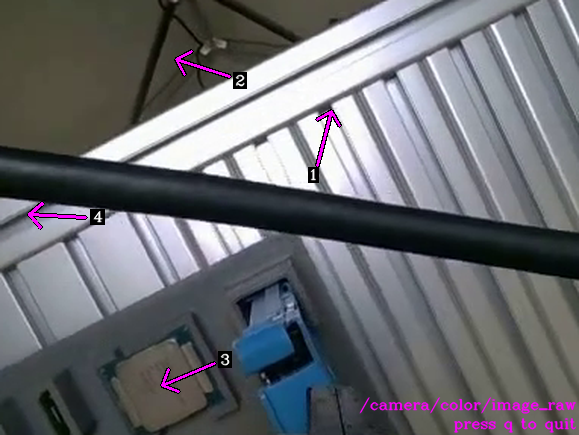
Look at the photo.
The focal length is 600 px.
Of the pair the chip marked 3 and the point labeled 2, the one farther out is the point labeled 2.
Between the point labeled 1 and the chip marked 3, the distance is 175 millimeters.
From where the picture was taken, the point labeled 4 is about 333 millimeters away.
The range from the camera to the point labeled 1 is 336 millimeters.
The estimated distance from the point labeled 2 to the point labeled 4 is 791 millimeters.
